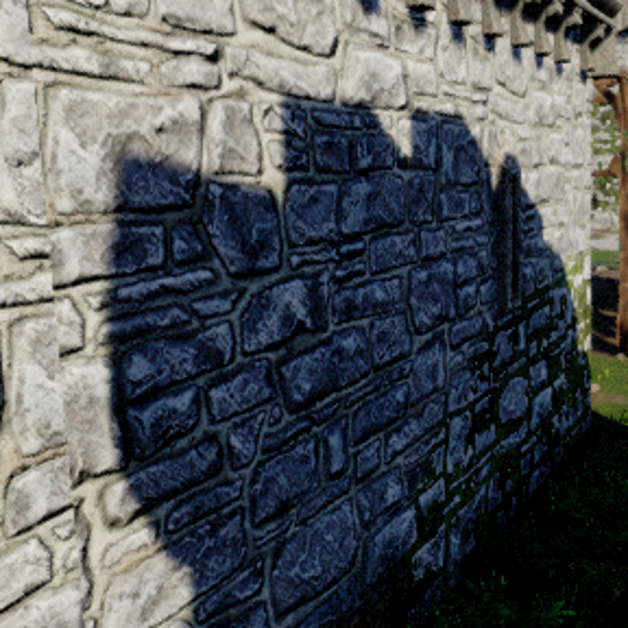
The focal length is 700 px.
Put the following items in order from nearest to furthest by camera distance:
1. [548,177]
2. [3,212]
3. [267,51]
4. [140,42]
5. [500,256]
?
[3,212], [140,42], [267,51], [500,256], [548,177]

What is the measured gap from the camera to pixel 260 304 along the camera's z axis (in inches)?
229

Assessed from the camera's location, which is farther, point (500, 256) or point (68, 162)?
point (500, 256)

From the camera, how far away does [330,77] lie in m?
6.26

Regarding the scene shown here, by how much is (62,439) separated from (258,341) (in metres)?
1.80

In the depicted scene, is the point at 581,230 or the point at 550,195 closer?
the point at 550,195

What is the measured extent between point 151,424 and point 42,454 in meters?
0.82

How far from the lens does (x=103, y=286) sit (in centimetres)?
462

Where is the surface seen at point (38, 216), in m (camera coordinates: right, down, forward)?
(-1.55, -0.58, 4.18)

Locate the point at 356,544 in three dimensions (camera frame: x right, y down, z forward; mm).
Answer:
(477, 2305, 7301)

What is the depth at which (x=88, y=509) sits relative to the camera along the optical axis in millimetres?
4711

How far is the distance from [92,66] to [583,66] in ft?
34.4

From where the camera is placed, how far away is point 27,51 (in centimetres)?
402

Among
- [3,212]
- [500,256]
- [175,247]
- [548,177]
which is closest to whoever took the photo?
[3,212]

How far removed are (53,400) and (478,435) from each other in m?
6.57

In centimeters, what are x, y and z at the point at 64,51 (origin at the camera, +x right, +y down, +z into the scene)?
(-145, -157, 422)

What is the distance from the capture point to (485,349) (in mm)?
9584

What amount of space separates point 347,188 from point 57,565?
3893mm

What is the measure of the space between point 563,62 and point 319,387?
7.89 m

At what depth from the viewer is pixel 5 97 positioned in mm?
3955

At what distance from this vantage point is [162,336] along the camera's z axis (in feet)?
16.5

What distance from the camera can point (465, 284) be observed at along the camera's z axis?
8914mm

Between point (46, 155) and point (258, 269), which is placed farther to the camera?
point (258, 269)
